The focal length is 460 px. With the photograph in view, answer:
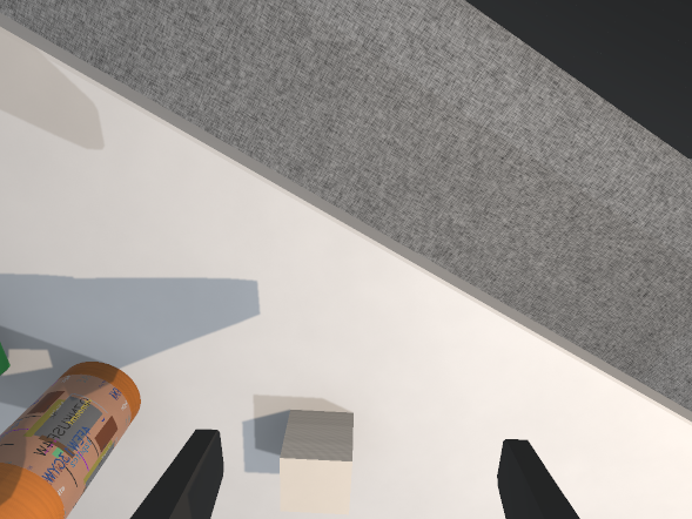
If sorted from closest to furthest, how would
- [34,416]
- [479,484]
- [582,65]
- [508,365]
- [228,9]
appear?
[34,416], [508,365], [479,484], [582,65], [228,9]

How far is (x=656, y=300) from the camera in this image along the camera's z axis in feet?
3.72

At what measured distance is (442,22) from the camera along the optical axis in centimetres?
92.9

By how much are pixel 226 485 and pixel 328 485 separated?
10.7 centimetres

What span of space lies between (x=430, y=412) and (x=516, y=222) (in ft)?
2.78

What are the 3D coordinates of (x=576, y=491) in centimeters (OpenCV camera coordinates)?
(17.7, 17.8, 34.6)

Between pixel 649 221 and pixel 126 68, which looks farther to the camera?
pixel 649 221

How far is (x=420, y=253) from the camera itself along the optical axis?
1.11 metres

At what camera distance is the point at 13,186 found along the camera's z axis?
27.4cm

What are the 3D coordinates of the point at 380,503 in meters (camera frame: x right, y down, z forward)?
(0.027, 0.191, 0.356)

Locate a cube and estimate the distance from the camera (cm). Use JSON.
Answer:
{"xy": [316, 463], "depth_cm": 28.4}

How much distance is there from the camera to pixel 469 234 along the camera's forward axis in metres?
1.09

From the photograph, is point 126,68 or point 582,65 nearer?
point 582,65

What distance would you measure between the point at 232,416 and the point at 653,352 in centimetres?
124.8

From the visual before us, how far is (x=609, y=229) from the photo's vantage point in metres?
1.07

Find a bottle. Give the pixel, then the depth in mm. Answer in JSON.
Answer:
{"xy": [53, 453], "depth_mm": 248}

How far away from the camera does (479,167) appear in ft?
3.38

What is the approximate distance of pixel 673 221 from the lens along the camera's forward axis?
1060 mm

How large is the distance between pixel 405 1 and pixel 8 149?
85.5 cm
